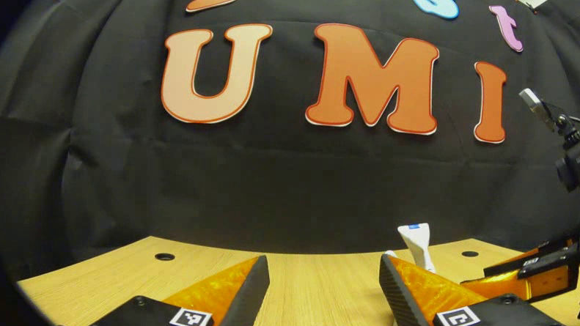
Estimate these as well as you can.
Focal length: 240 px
In this image, is the surface at [390, 113] over 1000 mm away from the camera? No
Camera distance of the surface at [310, 21]? [millimeters] Leave out the unit. 532
Is the surface at [491, 105] more than 400 mm from where the picture was taken? Yes
What distance separates the surface at [452, 14] from the camera? [millimeters] Leave out the unit. 508
Give me the depth of the surface at [307, 227]. [millimeters] Leave out the unit. 624
How far is the surface at [505, 169] from me, looking through this camera? [millimeters] Leave out the unit. 586
How far away does the surface at [290, 234] sit from the point where this was shot? [millimeters] Leave out the unit. 627
